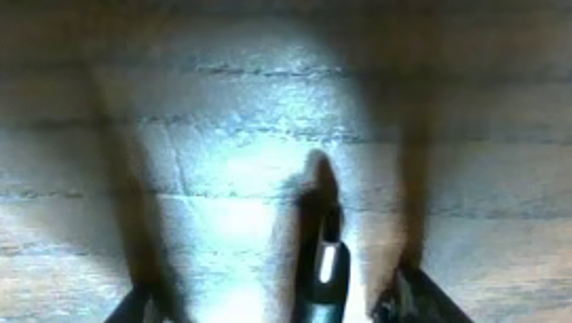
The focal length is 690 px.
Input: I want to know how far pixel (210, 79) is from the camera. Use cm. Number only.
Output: 7.4
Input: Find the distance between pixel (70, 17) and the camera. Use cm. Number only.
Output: 6.8
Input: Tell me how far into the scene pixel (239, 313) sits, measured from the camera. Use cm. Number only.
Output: 10.4
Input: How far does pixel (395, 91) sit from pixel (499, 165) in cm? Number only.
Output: 1.9
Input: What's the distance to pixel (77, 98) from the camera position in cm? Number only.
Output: 7.5
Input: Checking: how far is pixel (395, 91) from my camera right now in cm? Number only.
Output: 7.8
